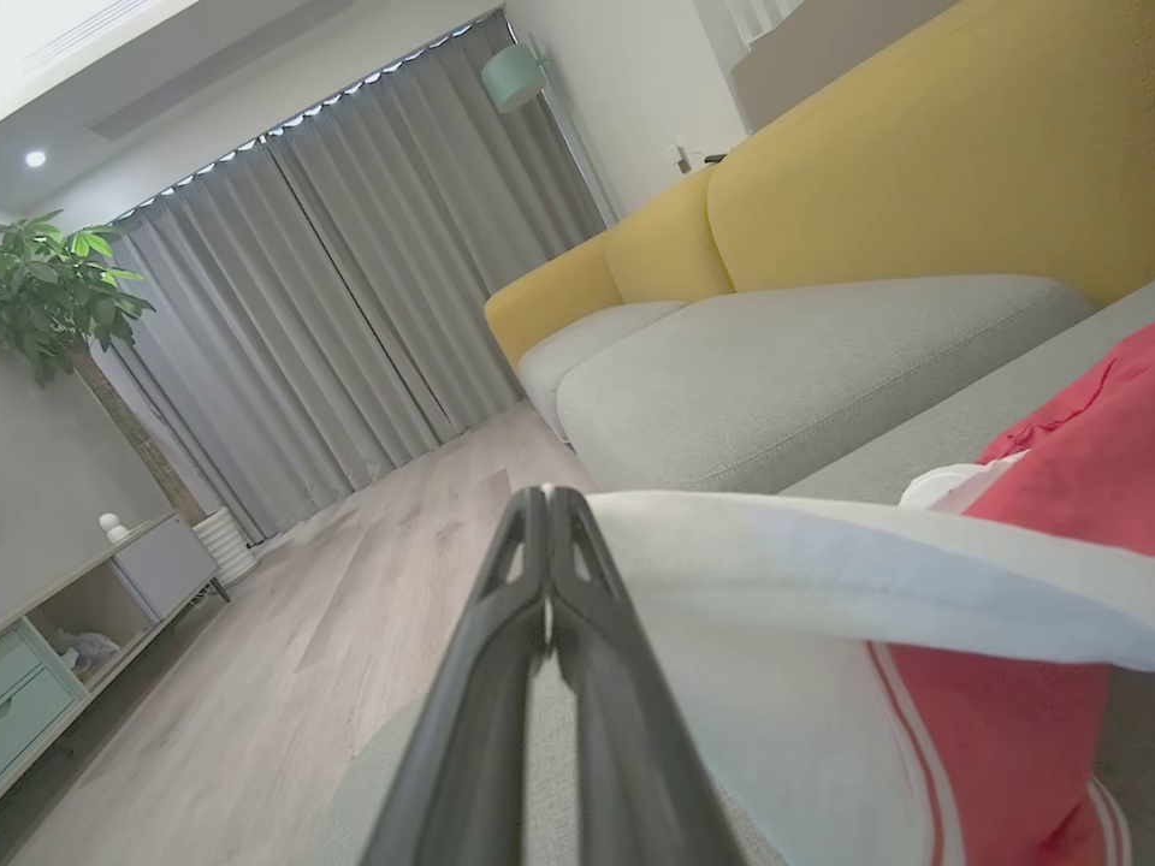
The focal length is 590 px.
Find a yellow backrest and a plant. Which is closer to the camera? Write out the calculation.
Yellow backrest: pixel (1066, 136), depth ≈ 64.2 cm
Plant: pixel (45, 304), depth ≈ 256.2 cm
Depths: 64.2 < 256.2
Answer: yellow backrest
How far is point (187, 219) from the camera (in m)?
3.318
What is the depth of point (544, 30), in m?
2.913
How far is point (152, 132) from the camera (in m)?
3.155
